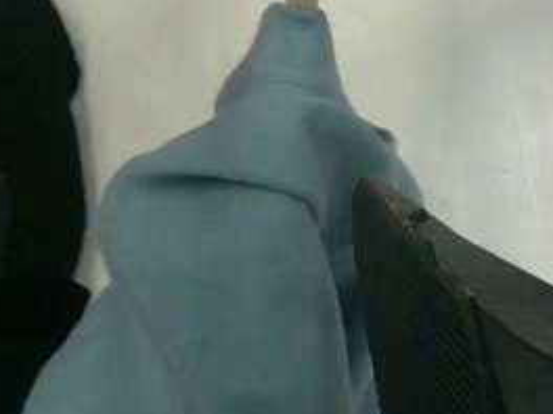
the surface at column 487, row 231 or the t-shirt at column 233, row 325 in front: t-shirt at column 233, row 325
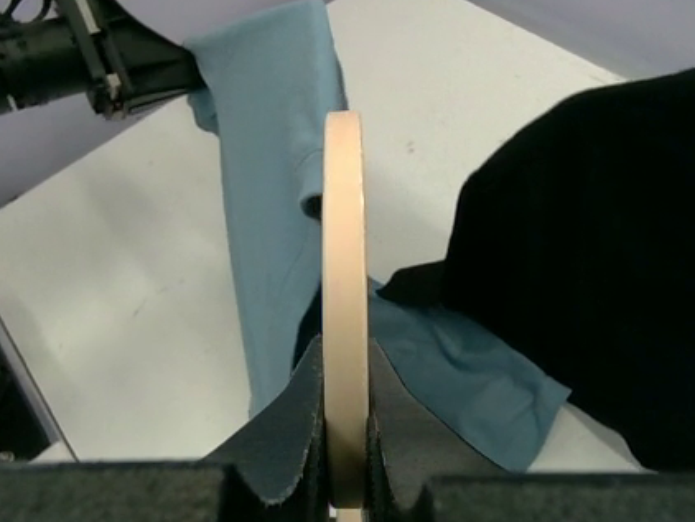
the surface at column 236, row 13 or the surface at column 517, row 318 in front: surface at column 517, row 318
